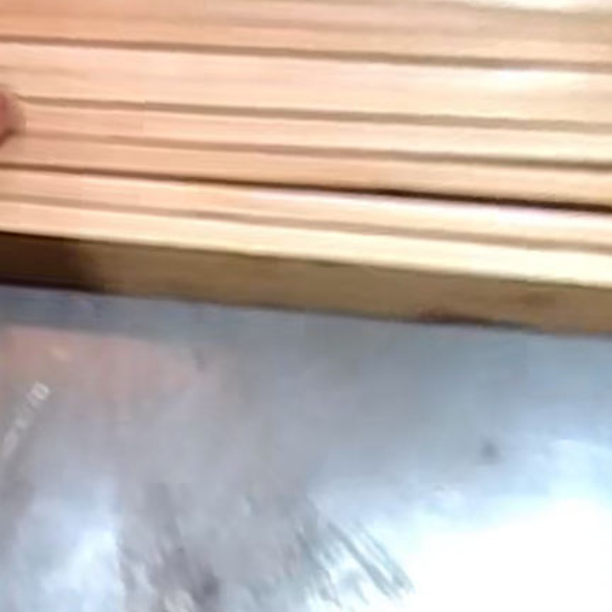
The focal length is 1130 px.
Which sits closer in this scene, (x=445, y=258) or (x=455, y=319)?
(x=445, y=258)

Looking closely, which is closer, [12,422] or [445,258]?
[445,258]

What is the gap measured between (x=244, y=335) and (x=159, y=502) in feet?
0.288

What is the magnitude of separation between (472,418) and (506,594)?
7.8 centimetres

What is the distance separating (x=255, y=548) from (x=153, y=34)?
234mm

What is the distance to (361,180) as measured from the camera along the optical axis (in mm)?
493

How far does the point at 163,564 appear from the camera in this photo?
490 mm

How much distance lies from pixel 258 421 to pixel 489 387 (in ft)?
0.349

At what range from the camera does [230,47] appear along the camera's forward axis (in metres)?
0.517

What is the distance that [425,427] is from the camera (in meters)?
0.507

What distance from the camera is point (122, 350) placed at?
54.2 cm

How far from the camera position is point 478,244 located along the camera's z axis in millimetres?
477

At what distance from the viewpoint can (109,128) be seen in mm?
508

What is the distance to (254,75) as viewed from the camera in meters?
0.514

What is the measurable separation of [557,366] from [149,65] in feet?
0.755

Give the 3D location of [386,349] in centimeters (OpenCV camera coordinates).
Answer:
(3.8, 2.0, 52.7)

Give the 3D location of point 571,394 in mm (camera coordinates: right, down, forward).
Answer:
(121, 40, 507)

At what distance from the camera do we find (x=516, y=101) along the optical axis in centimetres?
50.1

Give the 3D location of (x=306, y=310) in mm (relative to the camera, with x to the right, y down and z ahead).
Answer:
(1, 2, 534)

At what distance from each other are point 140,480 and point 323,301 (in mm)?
114
